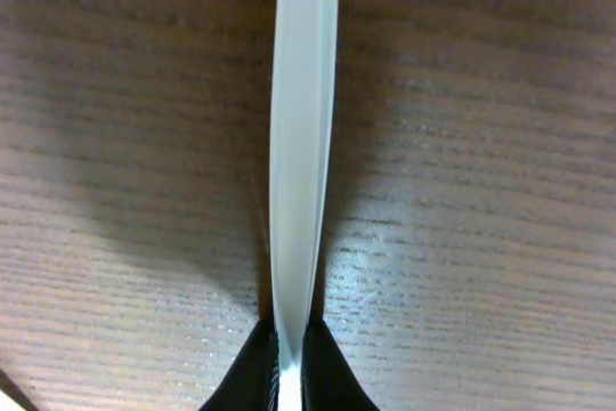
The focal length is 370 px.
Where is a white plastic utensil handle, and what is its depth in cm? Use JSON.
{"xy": [304, 61], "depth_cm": 5.7}
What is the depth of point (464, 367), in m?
0.107
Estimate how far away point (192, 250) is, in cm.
8.0
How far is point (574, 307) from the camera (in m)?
0.092
